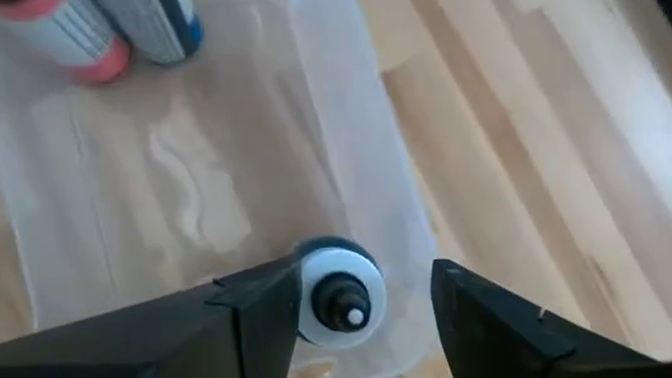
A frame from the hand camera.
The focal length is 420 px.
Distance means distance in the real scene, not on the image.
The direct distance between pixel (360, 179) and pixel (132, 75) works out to 13 centimeters.
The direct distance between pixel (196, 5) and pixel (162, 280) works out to 14 centimeters.
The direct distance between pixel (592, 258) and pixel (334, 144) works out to 15 centimeters.
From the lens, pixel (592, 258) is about 22 centimeters away.
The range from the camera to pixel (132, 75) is 21 centimeters.
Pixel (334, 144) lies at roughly 21 centimeters from the camera.
